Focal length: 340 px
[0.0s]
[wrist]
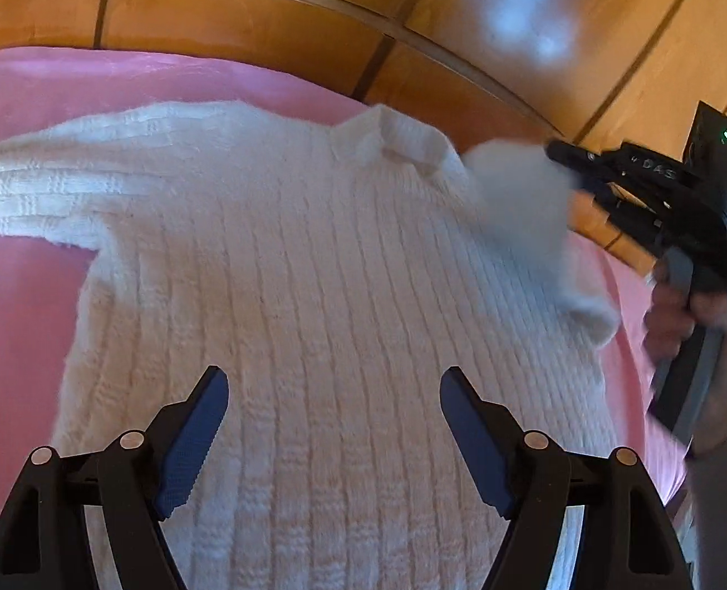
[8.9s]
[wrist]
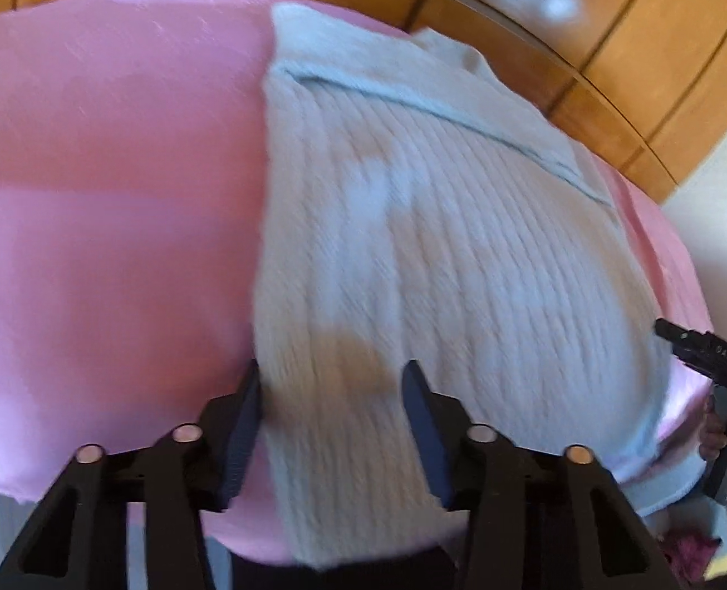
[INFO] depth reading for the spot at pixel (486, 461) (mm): 70
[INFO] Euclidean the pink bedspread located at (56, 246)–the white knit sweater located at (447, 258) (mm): 190
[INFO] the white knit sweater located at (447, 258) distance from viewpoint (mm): 176
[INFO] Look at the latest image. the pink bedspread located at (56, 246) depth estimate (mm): 101
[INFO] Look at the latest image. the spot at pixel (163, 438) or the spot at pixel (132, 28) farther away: spot at pixel (132, 28)
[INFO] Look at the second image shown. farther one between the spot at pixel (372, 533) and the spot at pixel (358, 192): spot at pixel (358, 192)
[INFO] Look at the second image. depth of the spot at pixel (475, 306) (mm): 167
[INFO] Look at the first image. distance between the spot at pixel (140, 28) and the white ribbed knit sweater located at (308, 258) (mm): 418
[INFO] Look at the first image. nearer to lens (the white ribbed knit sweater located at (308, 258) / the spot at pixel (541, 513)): spot at pixel (541, 513)
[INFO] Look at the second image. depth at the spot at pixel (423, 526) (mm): 112
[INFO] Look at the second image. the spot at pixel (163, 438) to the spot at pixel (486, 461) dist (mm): 78
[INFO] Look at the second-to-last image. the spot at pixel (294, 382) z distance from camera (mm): 160
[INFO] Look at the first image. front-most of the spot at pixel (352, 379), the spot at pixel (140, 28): spot at pixel (352, 379)
